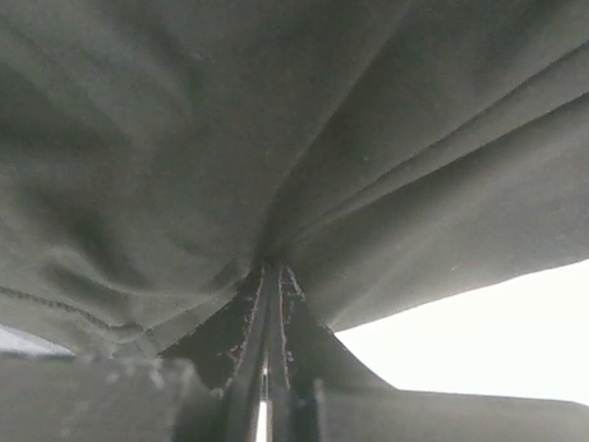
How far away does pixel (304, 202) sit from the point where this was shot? 14.4 cm
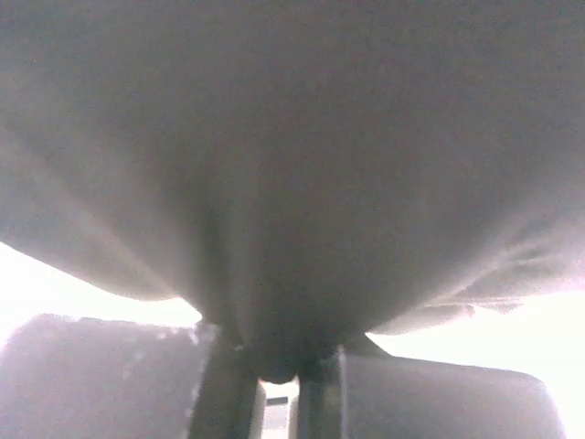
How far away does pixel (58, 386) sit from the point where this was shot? 4.1 cm
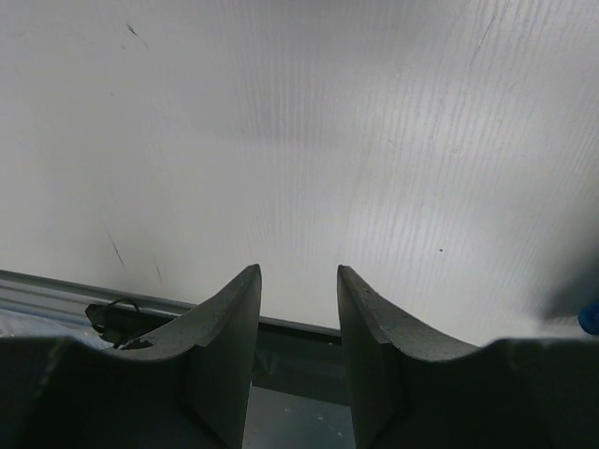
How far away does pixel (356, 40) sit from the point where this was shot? 19.7 cm
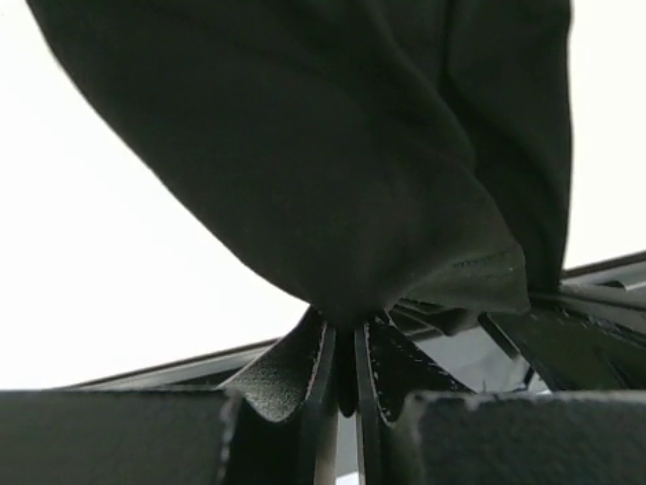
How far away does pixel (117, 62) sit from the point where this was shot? 15.3 cm
